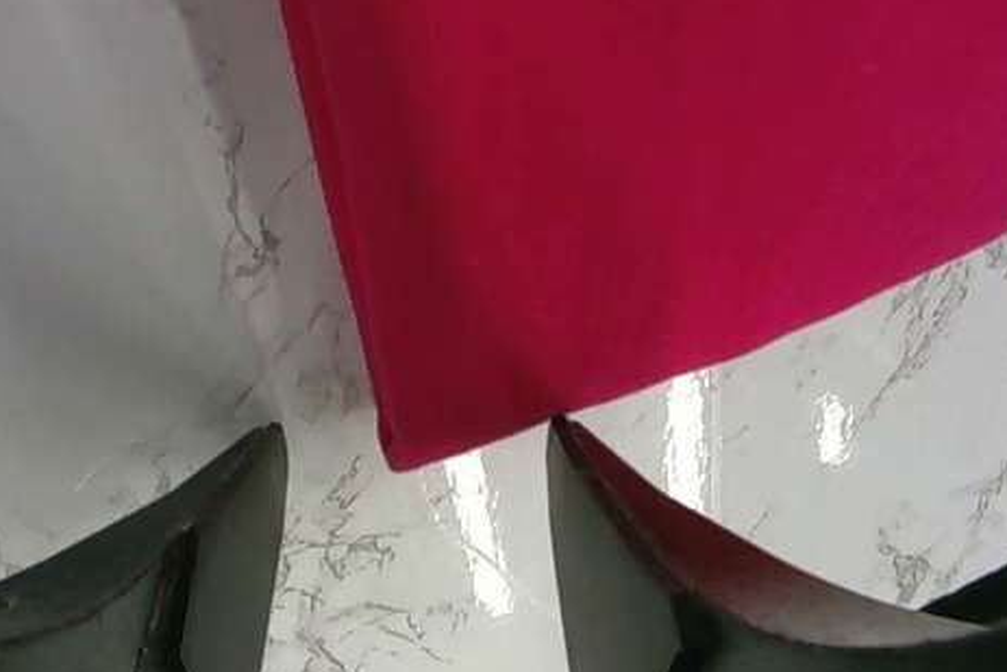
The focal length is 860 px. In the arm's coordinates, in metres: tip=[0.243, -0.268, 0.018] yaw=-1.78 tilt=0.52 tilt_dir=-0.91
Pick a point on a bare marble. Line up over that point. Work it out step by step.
Bare marble: at (25, 242)
Spot straight below the gripper: (411, 444)
Error right in the picture ≈ -0.054 m
Error up in the picture ≈ 0.043 m
Picture right, in the arm's axes = (cos(yaw), sin(yaw)) = (cos(-1.78), sin(-1.78)) = (-0.208, -0.978)
Picture up, in the arm's axes = (-sin(yaw), cos(yaw)) = (0.978, -0.208)
Move = error right · picture right + error up · picture up = -0.054 · (-0.208, -0.978) + 0.043 · (0.978, -0.208) = (0.053, 0.044) m
Target = tip + move = (0.243, -0.268) + (0.053, 0.044) = (0.296, -0.224) m
Distance to move = √(0.053² + 0.044²) = 0.069 m
Lined up before the move (within 0.02 m)? 0.069 ≥ 0.02, so no
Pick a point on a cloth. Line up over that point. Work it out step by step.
Cloth: at (662, 83)
Spot straight below the gripper: (411, 444)
Error right in the picture ≈ 0.043 m
Error up in the picture ≈ 0.058 m
Picture right, in the arm's axes = (cos(yaw), sin(yaw)) = (cos(-1.78), sin(-1.78)) = (-0.208, -0.978)
Picture up, in the arm's axes = (-sin(yaw), cos(yaw)) = (0.978, -0.208)
Move = error right · picture right + error up · picture up = 0.043 · (-0.208, -0.978) + 0.058 · (0.978, -0.208) = (0.048, -0.054) m
Target = tip + move = (0.243, -0.268) + (0.048, -0.054) = (0.291, -0.322) m
Distance to move = √(0.048² + (-0.054)²) = 0.072 m
Lined up before the move (within 0.02 m)? 0.072 ≥ 0.02, so no
